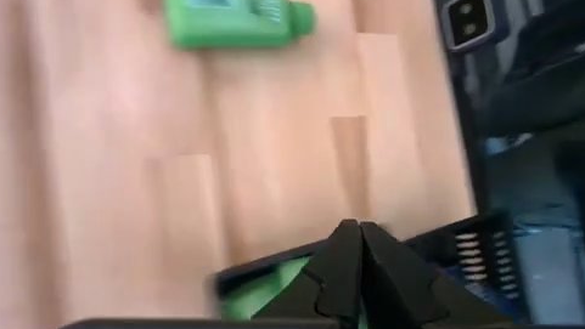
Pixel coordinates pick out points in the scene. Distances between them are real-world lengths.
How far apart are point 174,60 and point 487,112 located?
12.00 inches

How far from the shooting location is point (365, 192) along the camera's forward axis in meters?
0.312

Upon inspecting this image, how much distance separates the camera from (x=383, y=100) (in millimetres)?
335

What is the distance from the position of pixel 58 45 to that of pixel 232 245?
6.28 inches

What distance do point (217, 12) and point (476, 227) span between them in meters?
0.248

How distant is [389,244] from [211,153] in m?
0.199

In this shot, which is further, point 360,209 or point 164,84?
point 360,209

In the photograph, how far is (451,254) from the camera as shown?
0.303 metres

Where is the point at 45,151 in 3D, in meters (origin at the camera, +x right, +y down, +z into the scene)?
(-0.138, -0.007, 0.231)

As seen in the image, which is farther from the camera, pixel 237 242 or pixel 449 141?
pixel 449 141

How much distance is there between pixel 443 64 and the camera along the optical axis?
14.59 inches

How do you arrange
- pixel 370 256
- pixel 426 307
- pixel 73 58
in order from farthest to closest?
pixel 73 58
pixel 370 256
pixel 426 307

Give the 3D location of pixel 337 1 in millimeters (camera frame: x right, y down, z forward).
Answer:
(38, -136, 332)

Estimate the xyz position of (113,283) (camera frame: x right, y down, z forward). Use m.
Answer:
(-0.103, 0.069, 0.233)

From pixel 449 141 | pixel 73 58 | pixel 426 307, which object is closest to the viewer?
pixel 426 307

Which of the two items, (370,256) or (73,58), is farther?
(73,58)

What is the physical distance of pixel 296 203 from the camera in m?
0.286

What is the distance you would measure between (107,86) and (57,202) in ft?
0.244

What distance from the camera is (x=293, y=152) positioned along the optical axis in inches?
11.51

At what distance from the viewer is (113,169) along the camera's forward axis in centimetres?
24.3

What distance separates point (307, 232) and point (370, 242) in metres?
0.202

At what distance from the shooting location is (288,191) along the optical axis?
0.938 ft

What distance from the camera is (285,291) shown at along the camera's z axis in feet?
0.218
